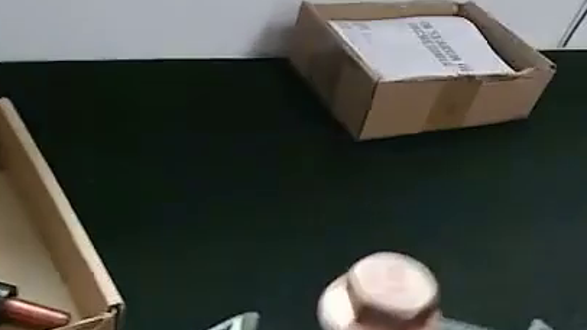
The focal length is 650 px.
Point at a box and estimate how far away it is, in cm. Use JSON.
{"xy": [375, 107], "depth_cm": 48.5}
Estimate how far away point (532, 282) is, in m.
0.404
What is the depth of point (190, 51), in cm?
53.2
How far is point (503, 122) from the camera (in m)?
0.560
